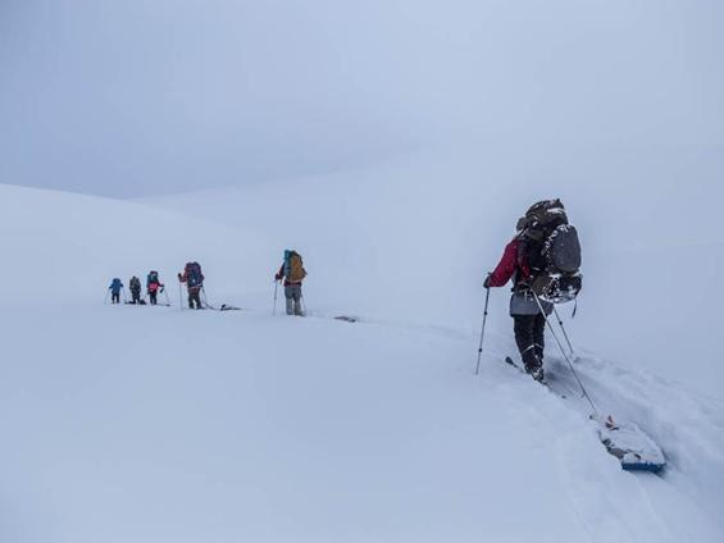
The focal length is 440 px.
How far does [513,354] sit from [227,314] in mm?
7860

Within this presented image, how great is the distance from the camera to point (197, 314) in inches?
475

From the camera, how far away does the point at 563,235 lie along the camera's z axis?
5.09m

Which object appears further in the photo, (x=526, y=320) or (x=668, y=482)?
(x=526, y=320)

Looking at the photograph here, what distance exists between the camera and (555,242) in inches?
201

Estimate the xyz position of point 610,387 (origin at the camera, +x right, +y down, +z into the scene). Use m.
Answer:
(2.93, 1.37, 5.14)

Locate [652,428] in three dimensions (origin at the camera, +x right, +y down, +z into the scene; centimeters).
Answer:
(282, 152, 422)

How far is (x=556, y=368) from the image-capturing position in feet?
20.4

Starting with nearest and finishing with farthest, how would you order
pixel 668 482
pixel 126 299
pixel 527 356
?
pixel 668 482, pixel 527 356, pixel 126 299

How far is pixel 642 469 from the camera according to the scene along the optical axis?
11.7 ft

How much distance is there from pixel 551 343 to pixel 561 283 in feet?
8.74

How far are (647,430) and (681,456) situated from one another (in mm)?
598

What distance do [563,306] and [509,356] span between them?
4590mm

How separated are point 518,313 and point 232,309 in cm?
1016

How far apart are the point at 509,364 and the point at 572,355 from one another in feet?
3.36

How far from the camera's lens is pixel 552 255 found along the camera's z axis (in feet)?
16.8

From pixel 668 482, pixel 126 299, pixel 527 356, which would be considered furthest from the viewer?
pixel 126 299

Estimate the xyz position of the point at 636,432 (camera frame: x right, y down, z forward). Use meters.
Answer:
(2.54, 1.49, 4.04)

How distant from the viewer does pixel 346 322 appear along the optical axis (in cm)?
989

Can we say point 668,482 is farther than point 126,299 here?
No

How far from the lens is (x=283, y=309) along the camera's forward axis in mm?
15241

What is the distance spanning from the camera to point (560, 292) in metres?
5.30
